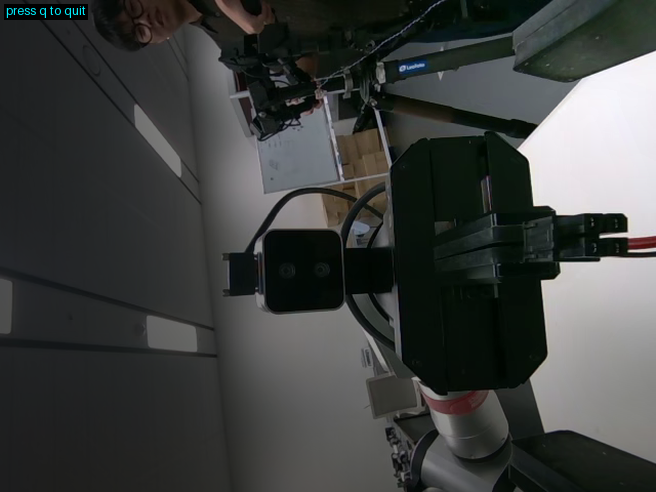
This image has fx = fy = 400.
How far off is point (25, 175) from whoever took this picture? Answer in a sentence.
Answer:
It's about 7.9 feet away.
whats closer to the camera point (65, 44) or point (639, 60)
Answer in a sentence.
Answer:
Point (639, 60) is nearer.
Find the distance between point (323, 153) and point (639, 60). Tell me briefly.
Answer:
Just about 14.4 feet.
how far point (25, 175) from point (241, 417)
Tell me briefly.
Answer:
About 12.1 feet, straight-line.
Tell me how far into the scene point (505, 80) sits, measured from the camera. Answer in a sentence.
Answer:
I'd say 7.4 feet.
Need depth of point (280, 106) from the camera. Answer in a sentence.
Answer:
It's roughly 3.2 feet from the lens.
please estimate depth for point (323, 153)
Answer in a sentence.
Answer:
I'd say 15.8 feet.
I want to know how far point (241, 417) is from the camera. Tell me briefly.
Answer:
About 16.3 feet.
